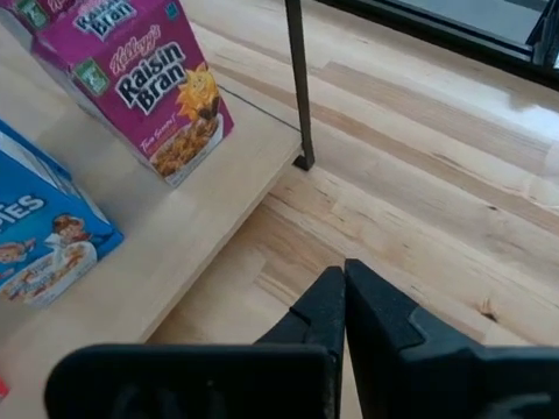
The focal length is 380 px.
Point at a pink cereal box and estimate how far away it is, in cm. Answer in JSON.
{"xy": [119, 52], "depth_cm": 19.9}
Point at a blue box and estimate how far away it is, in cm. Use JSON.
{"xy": [21, 233], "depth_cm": 21.1}
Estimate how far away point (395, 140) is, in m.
0.351
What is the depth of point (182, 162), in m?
0.285
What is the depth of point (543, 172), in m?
0.325
